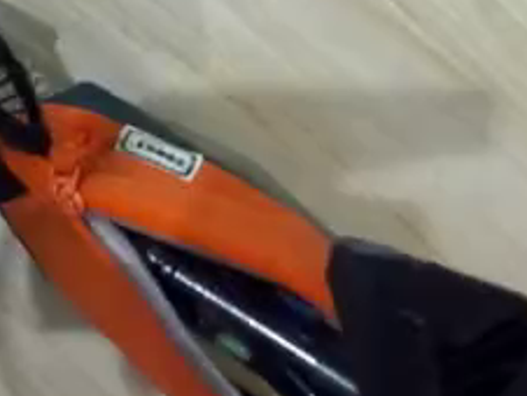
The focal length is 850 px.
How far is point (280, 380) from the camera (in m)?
0.382
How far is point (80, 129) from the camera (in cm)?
35.6
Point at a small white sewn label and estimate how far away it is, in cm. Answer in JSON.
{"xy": [141, 145], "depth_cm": 36.5}
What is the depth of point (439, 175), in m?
0.410
